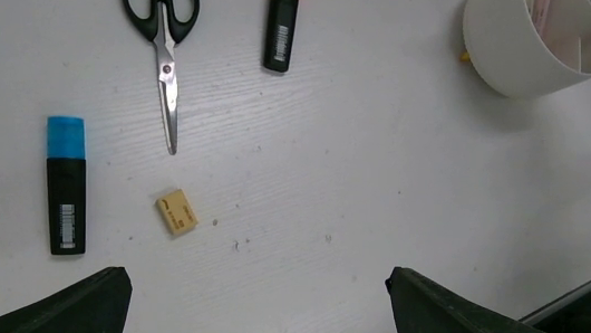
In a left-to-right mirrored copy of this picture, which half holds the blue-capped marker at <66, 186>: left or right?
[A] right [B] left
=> A
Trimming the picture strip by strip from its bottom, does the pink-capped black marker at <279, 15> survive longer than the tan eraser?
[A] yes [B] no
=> A
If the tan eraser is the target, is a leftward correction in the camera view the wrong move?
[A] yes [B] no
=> B
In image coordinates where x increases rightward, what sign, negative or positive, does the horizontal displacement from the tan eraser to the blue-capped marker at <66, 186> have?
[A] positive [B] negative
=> B
